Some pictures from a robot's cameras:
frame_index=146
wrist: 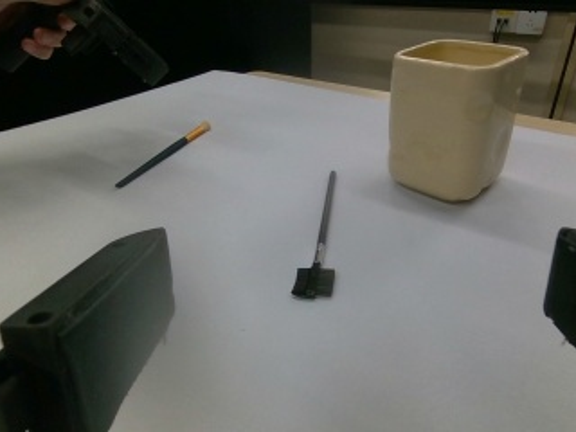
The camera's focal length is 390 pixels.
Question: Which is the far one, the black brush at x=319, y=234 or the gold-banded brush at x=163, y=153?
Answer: The gold-banded brush

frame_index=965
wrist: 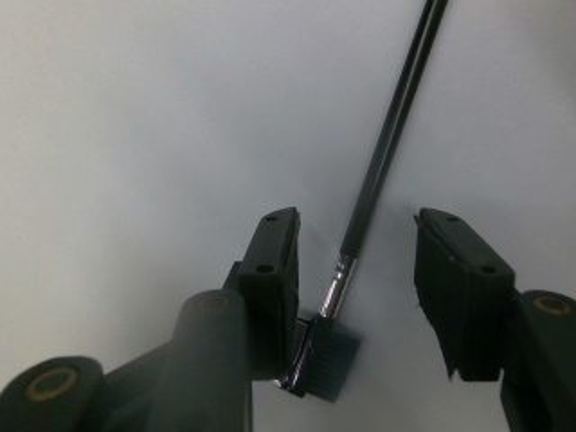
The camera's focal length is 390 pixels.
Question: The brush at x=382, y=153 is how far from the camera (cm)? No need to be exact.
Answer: 11 centimetres

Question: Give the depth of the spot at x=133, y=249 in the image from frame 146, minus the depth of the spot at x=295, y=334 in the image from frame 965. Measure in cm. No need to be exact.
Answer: -5 centimetres

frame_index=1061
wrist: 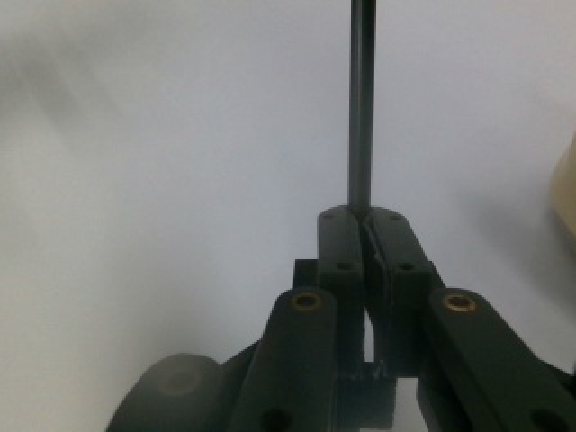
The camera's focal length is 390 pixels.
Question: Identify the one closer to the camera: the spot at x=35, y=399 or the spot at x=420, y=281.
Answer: The spot at x=420, y=281

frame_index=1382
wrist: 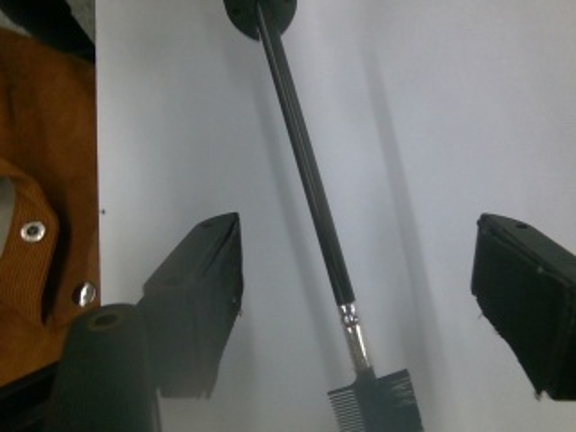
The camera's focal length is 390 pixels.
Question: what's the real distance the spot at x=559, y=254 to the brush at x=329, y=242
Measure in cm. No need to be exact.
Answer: 6 centimetres

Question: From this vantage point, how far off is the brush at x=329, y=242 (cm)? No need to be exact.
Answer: 12 centimetres

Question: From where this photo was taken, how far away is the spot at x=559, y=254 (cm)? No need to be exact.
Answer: 7 centimetres

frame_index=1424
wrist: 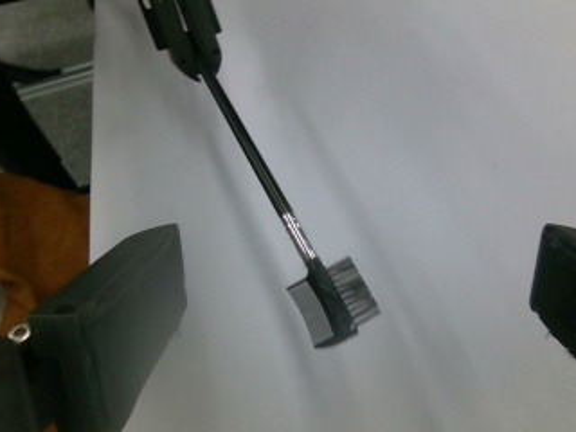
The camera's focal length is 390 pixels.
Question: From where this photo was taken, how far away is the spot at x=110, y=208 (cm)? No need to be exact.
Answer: 24 centimetres

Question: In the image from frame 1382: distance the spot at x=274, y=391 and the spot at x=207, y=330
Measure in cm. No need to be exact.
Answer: 10 centimetres

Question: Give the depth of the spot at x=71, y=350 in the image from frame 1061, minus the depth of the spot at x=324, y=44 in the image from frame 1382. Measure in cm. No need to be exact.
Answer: 4 centimetres

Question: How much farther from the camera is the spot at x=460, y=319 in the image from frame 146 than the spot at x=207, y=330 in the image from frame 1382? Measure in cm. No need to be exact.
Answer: 14 centimetres

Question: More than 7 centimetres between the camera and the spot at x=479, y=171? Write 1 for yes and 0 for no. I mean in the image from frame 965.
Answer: 1

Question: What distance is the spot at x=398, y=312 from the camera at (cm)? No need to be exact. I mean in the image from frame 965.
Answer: 12 centimetres

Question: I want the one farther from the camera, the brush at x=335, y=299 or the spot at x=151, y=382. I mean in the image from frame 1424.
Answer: The spot at x=151, y=382

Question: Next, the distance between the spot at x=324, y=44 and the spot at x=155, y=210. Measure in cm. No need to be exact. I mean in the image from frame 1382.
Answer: 11 centimetres

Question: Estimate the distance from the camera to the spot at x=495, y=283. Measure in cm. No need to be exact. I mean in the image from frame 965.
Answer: 6 centimetres

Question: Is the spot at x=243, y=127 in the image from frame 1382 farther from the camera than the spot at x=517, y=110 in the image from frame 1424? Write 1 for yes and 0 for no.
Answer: 0

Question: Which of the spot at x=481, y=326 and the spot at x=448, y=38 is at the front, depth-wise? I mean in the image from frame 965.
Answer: The spot at x=481, y=326

